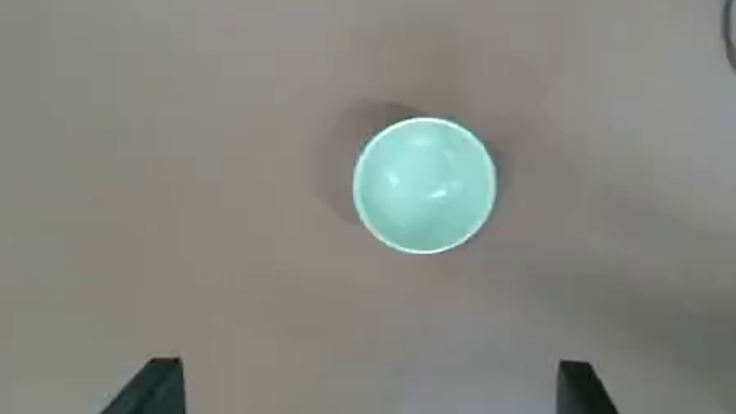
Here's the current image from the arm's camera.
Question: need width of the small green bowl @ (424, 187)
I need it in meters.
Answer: 0.127 meters

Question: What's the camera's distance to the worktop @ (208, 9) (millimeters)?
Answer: 555 millimeters

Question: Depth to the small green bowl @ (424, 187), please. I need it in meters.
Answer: 0.587 meters

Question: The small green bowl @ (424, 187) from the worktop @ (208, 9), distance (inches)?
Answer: 9.8 inches

